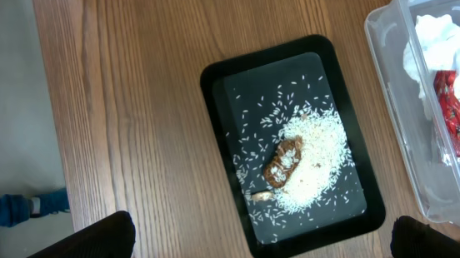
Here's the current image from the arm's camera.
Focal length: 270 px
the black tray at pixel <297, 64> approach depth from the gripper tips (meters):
0.33
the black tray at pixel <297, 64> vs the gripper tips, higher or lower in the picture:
higher
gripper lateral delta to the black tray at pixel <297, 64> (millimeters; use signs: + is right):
+49
